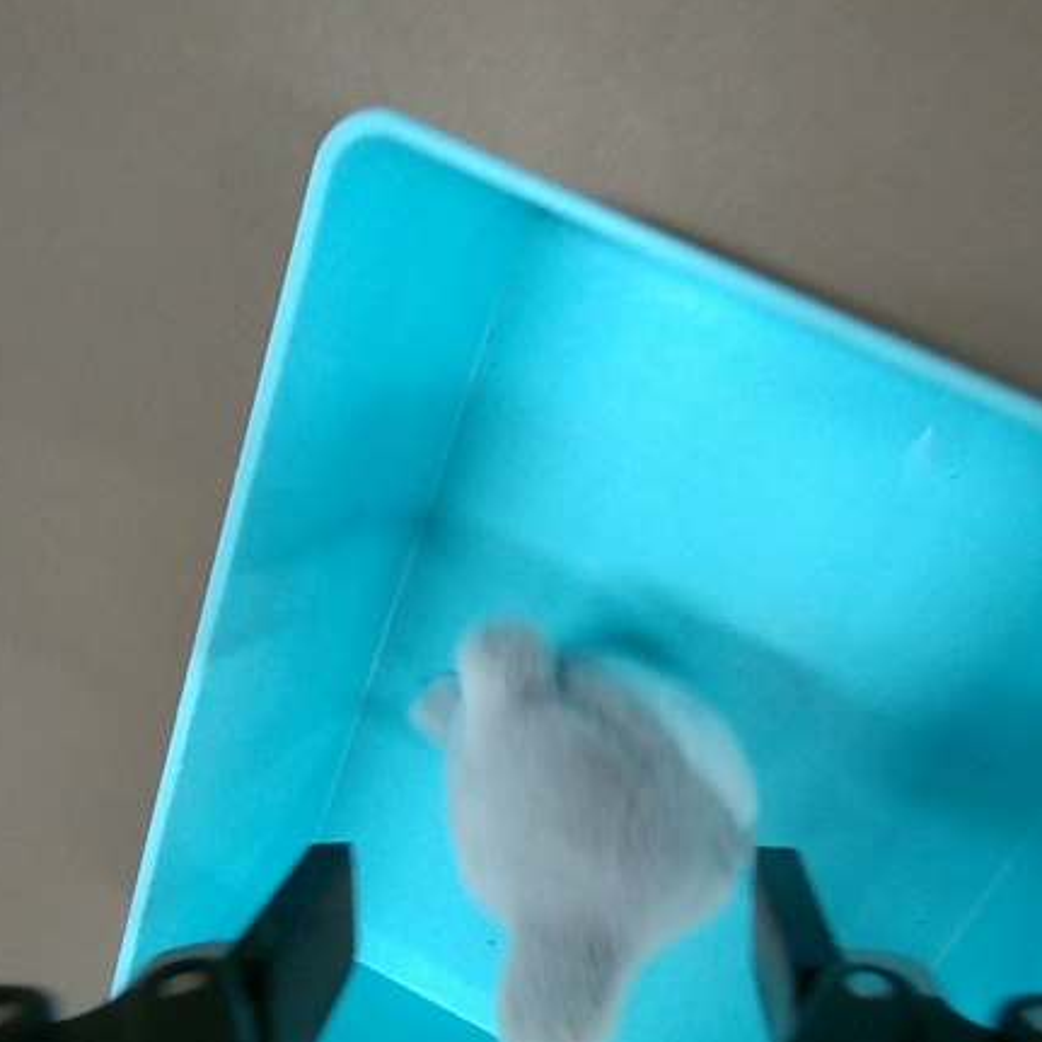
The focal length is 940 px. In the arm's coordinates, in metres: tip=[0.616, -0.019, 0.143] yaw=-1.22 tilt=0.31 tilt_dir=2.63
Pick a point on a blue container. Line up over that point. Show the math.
Blue container: at (1040, 678)
Going straight down, the gripper lands at: (628, 752)
Gap right in the picture ≈ 0.107 m
Gap up in the picture ≈ -0.006 m, after correcting for the viewing angle (in raw pixels, the point is above the landing spot)
Picture right, in the arm's axes = (cos(yaw), sin(yaw)) = (cos(-1.22), sin(-1.22)) = (0.344, -0.939)
Picture up, in the arm's axes = (-sin(yaw), cos(yaw)) = (0.939, 0.344)
Move = gap right × picture right + gap up × picture up = 0.107 × (0.344, -0.939) + (-0.006) × (0.939, 0.344) = (0.031, -0.103) m
New position = tip + move = (0.616, -0.019) + (0.031, -0.103) = (0.647, -0.122) m
Length of the move = √(0.031² + (-0.103)²) = 0.108 m
Lined up to begin with (within 0.02 m)? 0.108 ≥ 0.02, so no
